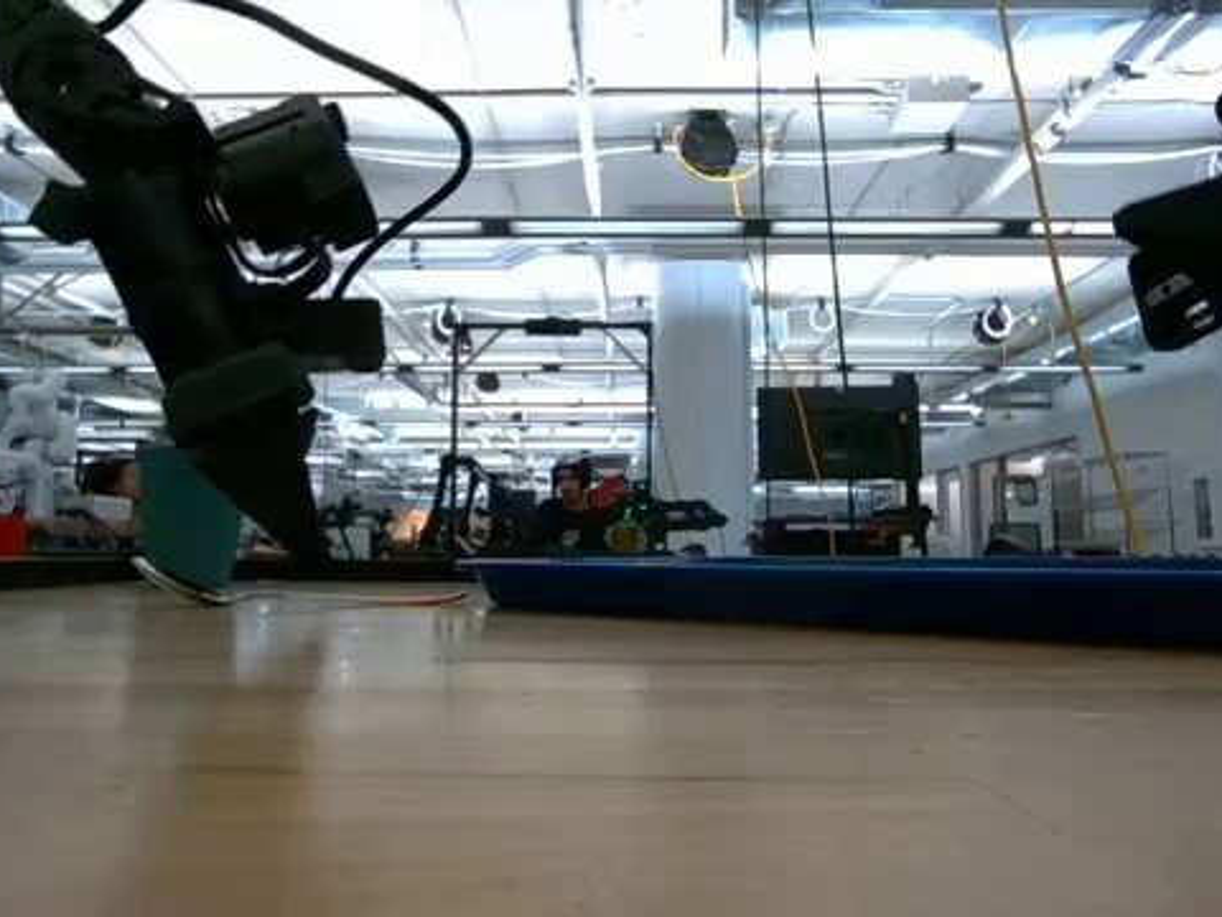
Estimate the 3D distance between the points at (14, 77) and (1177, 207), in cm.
51.5
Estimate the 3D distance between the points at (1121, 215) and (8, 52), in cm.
50.0
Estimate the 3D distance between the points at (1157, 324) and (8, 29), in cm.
58.3
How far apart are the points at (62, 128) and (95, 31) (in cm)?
4.9
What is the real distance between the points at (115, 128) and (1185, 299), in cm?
52.9
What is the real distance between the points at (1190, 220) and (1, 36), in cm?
53.2
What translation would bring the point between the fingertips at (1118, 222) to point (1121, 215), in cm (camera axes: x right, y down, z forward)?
-0.1, -0.2, -0.3
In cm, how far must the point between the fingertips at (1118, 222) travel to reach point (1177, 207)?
2.1
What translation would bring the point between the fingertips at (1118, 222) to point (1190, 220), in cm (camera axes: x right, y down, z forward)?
2.3, 0.2, -1.0
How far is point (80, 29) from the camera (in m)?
0.391
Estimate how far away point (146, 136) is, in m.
0.411
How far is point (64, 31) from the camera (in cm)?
39.0
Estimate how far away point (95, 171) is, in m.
0.418
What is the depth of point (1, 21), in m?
0.394
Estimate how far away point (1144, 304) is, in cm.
43.4
